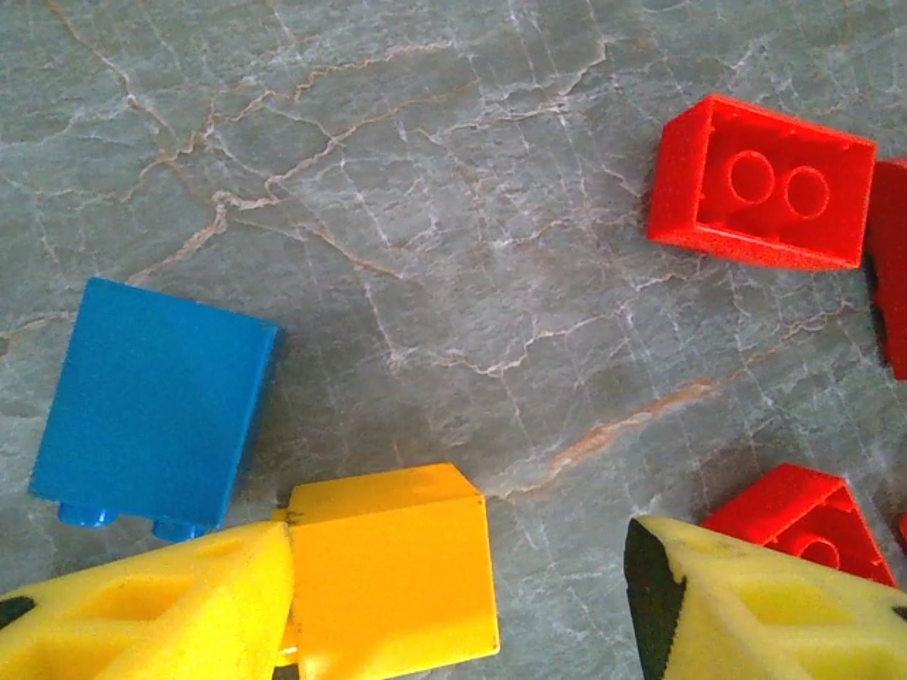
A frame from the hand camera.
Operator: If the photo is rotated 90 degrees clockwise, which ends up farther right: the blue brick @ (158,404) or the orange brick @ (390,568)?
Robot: The blue brick
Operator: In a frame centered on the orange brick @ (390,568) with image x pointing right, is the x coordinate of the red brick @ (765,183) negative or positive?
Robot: Positive
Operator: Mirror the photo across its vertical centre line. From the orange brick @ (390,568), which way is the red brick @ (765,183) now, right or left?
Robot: Left
